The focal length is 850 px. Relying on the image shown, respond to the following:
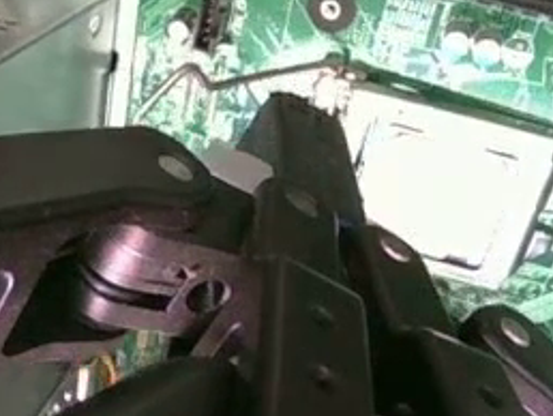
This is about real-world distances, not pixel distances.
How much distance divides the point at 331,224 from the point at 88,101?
0.426 feet

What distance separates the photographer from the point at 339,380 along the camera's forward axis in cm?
8.5

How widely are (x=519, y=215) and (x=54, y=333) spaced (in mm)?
138

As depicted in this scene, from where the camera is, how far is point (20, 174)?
0.315 feet

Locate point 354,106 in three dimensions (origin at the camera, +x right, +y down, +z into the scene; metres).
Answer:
(0.019, -0.026, 0.215)

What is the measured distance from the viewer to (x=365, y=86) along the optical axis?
0.211 meters

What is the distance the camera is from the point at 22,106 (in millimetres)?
194

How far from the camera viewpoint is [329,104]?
0.712ft

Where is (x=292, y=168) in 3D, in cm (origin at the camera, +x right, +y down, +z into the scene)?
(0.2, -0.6, 13.5)

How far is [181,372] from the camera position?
0.086 metres

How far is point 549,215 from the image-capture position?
0.218 metres

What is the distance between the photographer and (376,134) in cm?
21.5

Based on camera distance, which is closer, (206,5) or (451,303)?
(206,5)

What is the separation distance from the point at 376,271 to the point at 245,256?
0.066 feet

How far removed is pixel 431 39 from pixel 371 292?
0.348 ft

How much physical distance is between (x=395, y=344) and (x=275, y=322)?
2.3cm

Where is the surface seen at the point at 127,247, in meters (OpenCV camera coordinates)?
(-0.020, 0.005, 0.112)

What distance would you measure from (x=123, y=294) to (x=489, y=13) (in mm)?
123

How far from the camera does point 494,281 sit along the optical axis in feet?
0.745
